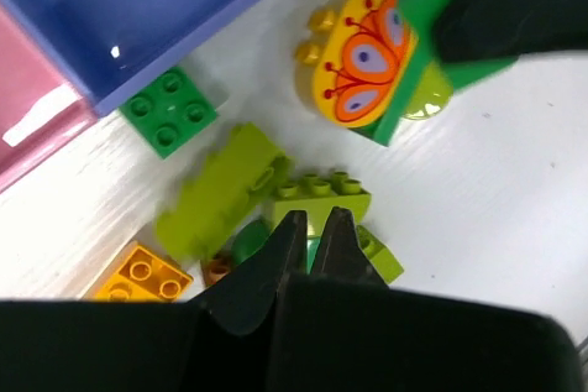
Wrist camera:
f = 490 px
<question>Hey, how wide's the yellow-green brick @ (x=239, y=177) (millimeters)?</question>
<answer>29 millimeters</answer>
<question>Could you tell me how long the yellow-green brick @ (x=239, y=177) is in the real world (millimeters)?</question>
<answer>70 millimeters</answer>
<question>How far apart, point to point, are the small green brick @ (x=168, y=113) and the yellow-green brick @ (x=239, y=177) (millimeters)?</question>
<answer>42 millimeters</answer>
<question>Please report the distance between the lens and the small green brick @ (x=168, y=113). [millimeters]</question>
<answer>206 millimeters</answer>
